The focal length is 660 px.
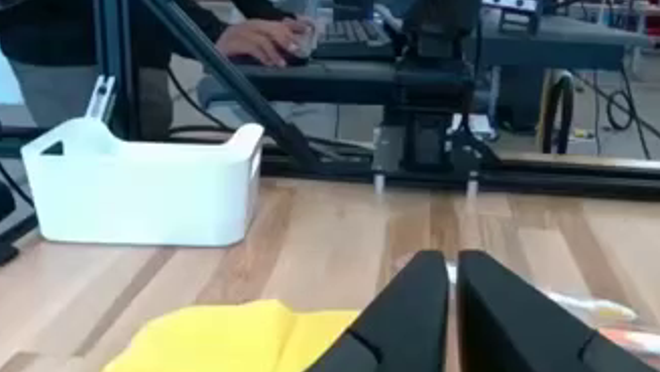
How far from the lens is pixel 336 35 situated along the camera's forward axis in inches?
52.37

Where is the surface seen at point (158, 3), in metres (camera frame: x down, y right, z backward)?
(-0.201, -0.186, -0.728)

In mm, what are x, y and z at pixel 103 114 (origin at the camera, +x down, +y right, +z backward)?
(-79, -245, -736)

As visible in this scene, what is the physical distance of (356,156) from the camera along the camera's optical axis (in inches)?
32.17

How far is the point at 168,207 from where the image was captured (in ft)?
1.886

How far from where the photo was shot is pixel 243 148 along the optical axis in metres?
0.609

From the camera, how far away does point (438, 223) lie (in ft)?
2.145

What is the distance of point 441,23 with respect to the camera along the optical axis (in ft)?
1.852

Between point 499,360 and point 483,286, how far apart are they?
0.042 feet

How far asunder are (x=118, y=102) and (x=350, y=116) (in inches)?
18.58

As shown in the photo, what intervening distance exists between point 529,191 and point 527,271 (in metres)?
0.213

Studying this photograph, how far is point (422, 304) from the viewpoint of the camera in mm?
81

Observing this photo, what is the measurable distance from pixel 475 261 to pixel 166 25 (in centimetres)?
71.0

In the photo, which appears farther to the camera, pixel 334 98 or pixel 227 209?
pixel 334 98

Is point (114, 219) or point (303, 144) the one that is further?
point (303, 144)

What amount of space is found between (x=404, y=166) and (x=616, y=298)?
1.030 feet

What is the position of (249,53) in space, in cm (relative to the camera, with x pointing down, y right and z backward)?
(-22.7, -13.5, -112.7)

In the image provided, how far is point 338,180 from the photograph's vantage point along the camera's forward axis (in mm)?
766

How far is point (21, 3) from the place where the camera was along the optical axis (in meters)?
0.829

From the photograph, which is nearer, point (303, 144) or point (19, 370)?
point (19, 370)

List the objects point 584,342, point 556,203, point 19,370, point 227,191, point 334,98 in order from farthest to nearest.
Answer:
point 334,98, point 556,203, point 227,191, point 19,370, point 584,342

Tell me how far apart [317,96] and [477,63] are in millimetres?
348

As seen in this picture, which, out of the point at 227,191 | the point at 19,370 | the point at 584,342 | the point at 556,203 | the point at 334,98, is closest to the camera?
the point at 584,342
